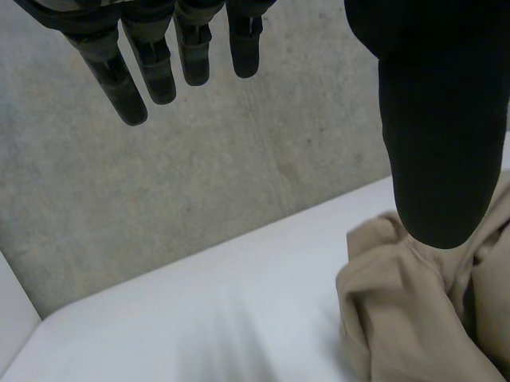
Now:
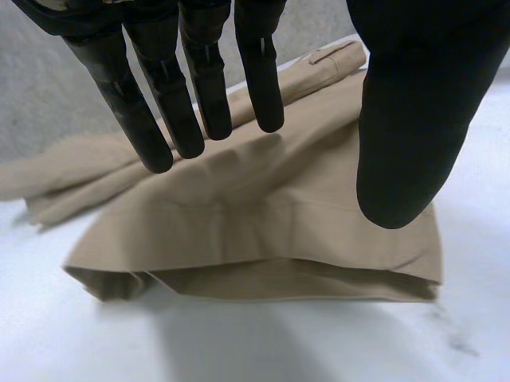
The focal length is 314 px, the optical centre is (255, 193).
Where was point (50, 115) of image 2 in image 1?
[215, 205]
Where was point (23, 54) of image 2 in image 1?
[206, 157]
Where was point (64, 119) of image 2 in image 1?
[224, 209]
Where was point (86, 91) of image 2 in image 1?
[245, 186]
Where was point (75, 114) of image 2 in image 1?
[233, 205]
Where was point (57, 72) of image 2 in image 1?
[227, 170]
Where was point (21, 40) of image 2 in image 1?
[207, 147]
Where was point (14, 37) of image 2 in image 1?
[203, 144]
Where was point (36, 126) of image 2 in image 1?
[203, 214]
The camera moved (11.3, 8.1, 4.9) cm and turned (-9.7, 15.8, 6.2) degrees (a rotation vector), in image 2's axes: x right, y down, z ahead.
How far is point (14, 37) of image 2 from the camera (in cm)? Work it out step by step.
In image 1: (203, 144)
Lens distortion: small
Without the rotation = (203, 144) rotated by (9.7, -15.8, -6.2) degrees = (94, 92)
Disparity in x = 94 − 14 = 80 px
Pixels from centre = 94 − 255 = -161 px
Depth = (focal length × move right − pixels from centre × move ahead) ÷ disparity = (314 × 11.3 − (-161) × 4.9) ÷ 80 = (3548.2 − (-788.9)) ÷ 80 = 4337.1 ÷ 80 = 54.2 cm
